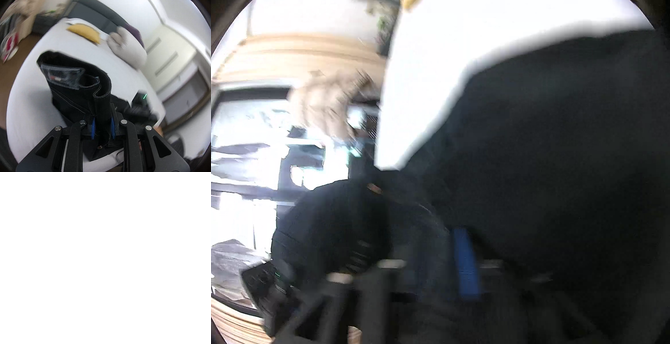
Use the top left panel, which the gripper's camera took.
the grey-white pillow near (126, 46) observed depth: 40.9 inches.
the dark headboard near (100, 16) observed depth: 54.4 inches.
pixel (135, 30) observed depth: 43.9 inches.
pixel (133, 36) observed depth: 44.6 inches.
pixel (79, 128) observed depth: 2.9 inches.
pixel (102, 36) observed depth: 57.3 inches.
